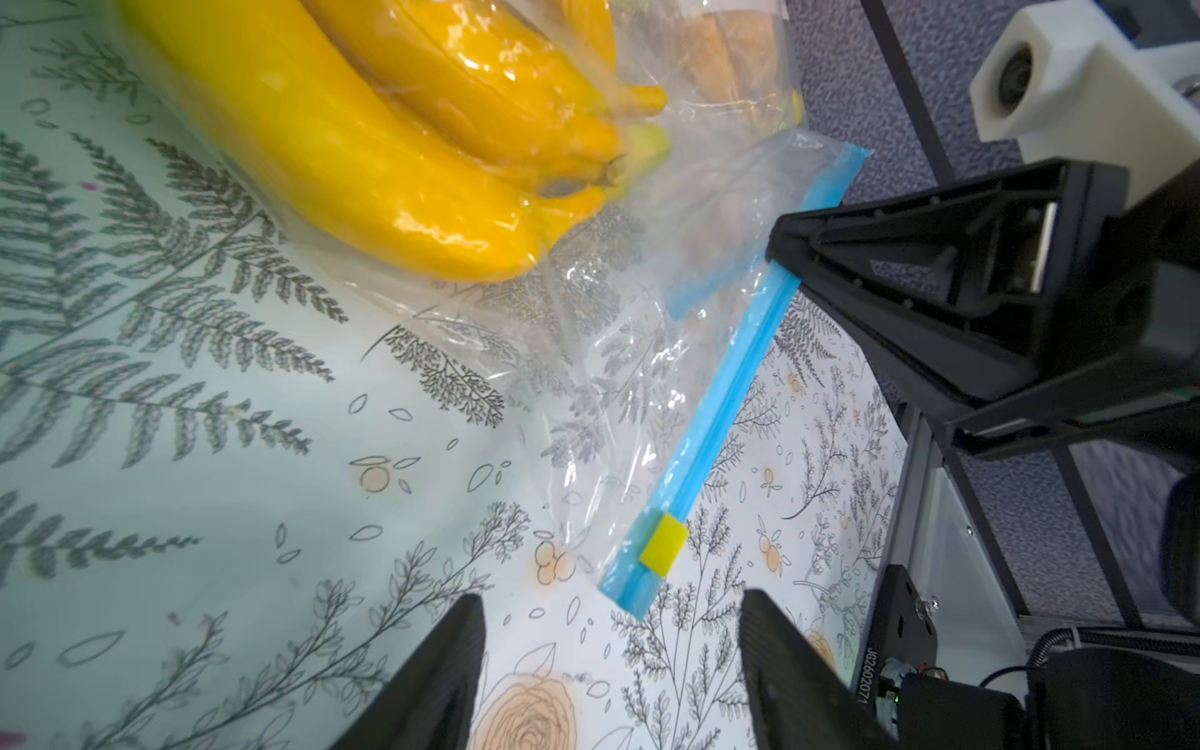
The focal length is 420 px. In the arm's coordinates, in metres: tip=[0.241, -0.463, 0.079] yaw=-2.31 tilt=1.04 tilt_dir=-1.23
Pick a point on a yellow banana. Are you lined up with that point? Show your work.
Yellow banana: at (247, 64)
Going straight down, the gripper lands at: (493, 595)
Gap right in the image: about -0.089 m
Gap up in the image: about 0.101 m
Image right, in the arm's axes = (cos(yaw), sin(yaw)) = (cos(-2.31), sin(-2.31)) = (-0.674, -0.739)
Image up, in the arm's axes = (-sin(yaw), cos(yaw)) = (0.739, -0.674)
Move = gap right * image right + gap up * image up = -0.089 * (-0.674, -0.739) + 0.101 * (0.739, -0.674) = (0.135, -0.002) m
Goal = tip + move = (0.241, -0.463) + (0.135, -0.002) = (0.376, -0.465) m
Length of the move = sqrt(0.135^2 + (-0.002)^2) = 0.135 m
Lined up (within 0.02 m)? 0.135 >= 0.02, so no
